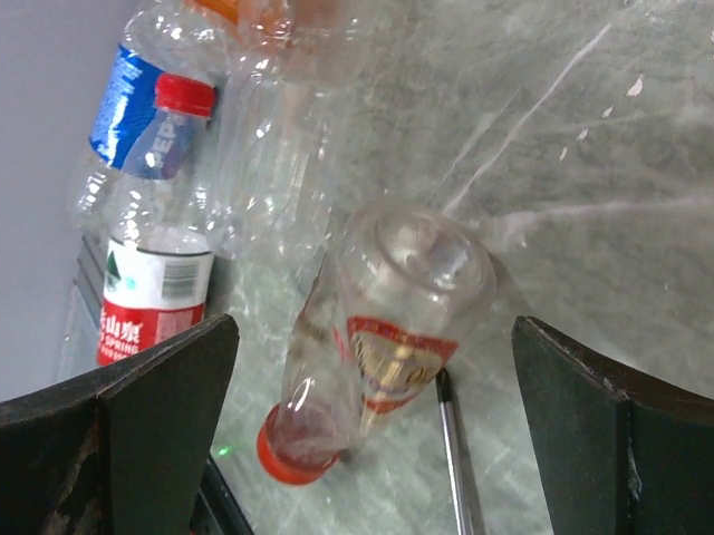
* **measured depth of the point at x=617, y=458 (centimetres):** 7.8
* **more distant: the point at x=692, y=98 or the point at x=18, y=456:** point at x=692, y=98
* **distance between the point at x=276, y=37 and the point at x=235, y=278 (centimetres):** 15.3
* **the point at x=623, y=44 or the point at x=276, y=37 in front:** point at x=623, y=44
